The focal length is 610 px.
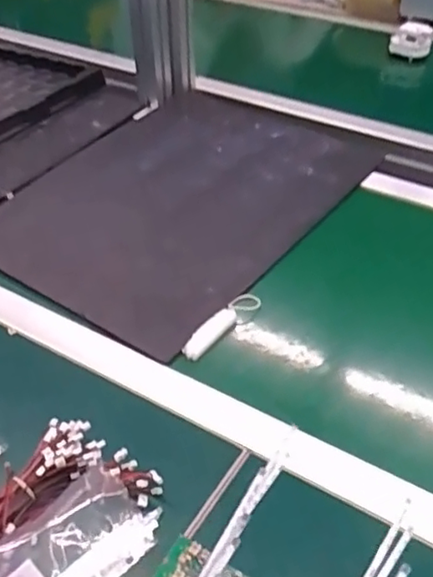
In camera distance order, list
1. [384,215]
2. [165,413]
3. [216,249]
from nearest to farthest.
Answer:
[165,413] < [216,249] < [384,215]

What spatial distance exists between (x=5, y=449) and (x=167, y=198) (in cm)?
37.4

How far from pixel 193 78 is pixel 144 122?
0.498 ft

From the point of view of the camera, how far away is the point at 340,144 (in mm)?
879

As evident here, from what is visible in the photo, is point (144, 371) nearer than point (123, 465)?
No

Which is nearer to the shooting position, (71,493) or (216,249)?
(71,493)

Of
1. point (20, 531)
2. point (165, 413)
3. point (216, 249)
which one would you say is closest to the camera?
point (20, 531)

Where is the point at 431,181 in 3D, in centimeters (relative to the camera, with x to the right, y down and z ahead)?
(28.8, -14.2, 83.1)

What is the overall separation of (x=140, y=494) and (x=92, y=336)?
0.630 feet

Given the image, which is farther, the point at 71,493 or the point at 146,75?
the point at 146,75

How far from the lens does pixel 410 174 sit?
83.5cm

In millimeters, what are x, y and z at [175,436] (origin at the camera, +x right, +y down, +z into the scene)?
(-35, 126, 517)

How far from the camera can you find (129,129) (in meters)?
0.92

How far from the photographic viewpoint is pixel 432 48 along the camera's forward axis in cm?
107.8

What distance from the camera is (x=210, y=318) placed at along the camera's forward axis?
24.50 inches

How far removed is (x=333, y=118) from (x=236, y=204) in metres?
0.25

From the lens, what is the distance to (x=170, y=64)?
1043mm

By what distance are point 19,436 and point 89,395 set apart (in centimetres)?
7.1

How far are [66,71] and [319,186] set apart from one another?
1.646ft

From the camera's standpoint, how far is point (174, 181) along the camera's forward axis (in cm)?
79.2

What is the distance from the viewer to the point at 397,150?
0.85 metres

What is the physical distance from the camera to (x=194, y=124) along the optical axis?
36.37 inches

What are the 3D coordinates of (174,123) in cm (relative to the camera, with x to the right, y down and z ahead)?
(-6.2, -24.3, 92.6)
